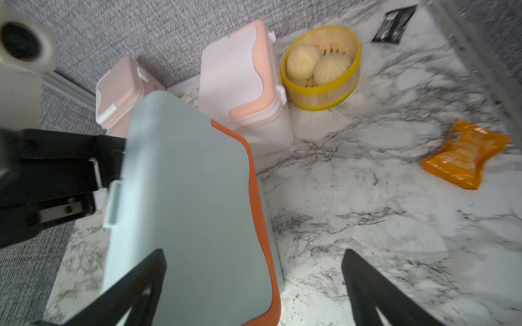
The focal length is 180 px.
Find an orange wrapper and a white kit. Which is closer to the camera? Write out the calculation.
Orange wrapper: at (463, 158), depth: about 27.3 cm
White kit: at (240, 84), depth: about 32.6 cm
Compare the depths: 27.3 < 32.6
Closer to the camera: orange wrapper
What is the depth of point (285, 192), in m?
0.379
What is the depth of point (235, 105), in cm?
31.1
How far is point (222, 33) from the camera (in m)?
0.552
